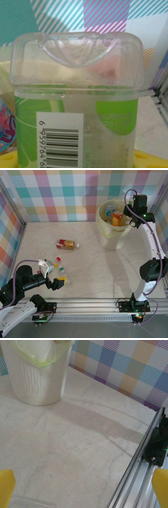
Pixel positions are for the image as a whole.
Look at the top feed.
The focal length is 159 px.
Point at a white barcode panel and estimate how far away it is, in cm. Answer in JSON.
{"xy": [59, 151], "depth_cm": 5.9}
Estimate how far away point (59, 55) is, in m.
0.06
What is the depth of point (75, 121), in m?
0.06
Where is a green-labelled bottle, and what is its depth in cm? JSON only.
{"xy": [105, 133], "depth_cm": 5.8}
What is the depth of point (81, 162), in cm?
5.8
